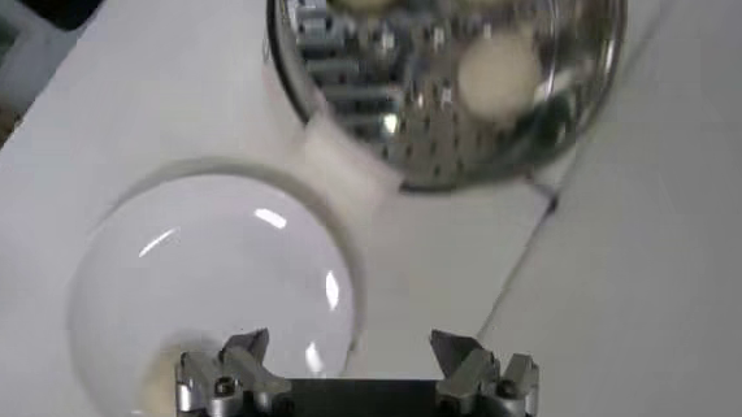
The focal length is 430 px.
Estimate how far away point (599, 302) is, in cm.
60.7
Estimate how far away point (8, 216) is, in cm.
44.2
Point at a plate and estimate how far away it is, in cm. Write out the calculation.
Position in the image: (222, 296)
Edges: (71, 347), (346, 234)
Apparent size = √((346 - 71)² + (347 - 234)²) = 297 px
Actual size ≈ 32.4 cm
Depth = focal length × actual size / apparent size = 430 × 32.4 / 297 = 46.9 cm
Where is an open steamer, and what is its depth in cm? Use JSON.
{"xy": [456, 87], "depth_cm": 39.0}
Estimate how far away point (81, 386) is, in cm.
43.6
